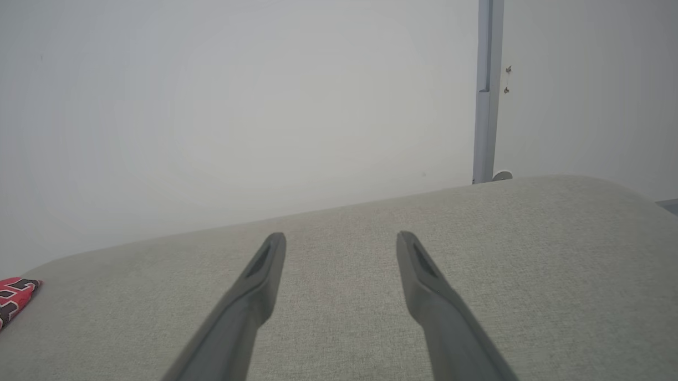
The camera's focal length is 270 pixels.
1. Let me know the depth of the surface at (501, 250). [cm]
28.3
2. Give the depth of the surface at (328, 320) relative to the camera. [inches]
9.9
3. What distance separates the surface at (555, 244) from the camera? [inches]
10.9
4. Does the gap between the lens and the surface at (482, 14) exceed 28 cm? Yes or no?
yes
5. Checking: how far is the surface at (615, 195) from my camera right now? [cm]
33.2
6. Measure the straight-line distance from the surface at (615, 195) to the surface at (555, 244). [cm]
14.3
